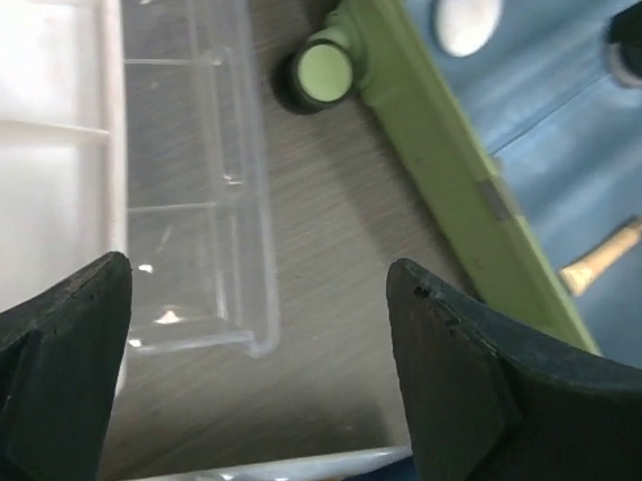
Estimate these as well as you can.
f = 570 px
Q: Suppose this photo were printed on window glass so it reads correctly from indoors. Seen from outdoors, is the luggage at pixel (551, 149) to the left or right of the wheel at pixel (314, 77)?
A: left
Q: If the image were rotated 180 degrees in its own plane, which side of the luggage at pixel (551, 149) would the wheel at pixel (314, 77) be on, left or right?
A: right
